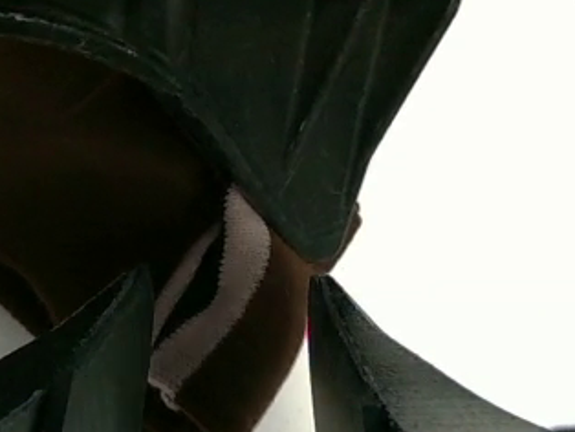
| the spot at pixel (138, 242) depth value (inches) | 7 |
| the spot at pixel (497, 332) depth value (inches) | 10 |
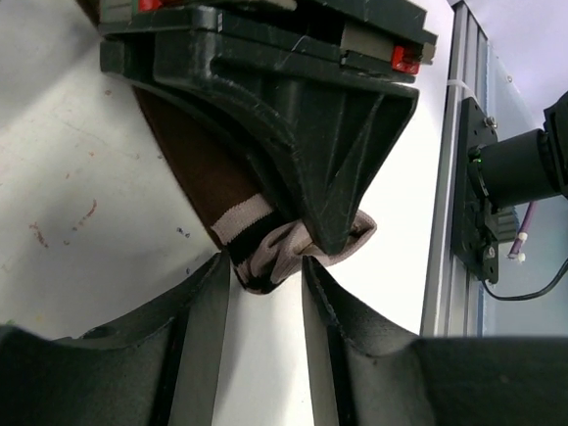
| the spot at pixel (298, 62) depth value (inches) | 4 |
| the spot at pixel (315, 165) depth value (inches) | 6 |
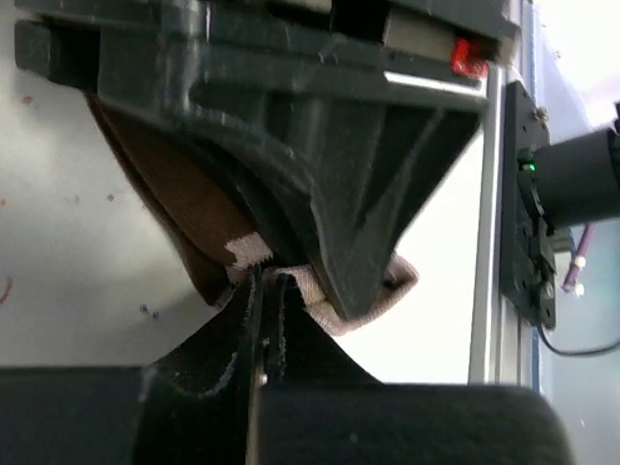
| the spot at pixel (155, 218) depth value (inches) | 6 |
| the spot at pixel (537, 300) depth value (inches) | 13 |
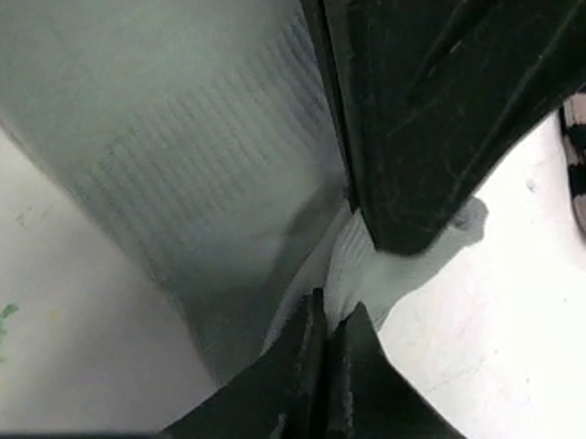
| the spot at pixel (486, 337) depth value (inches) | 7 |
| the spot at pixel (157, 211) depth value (inches) | 6 |
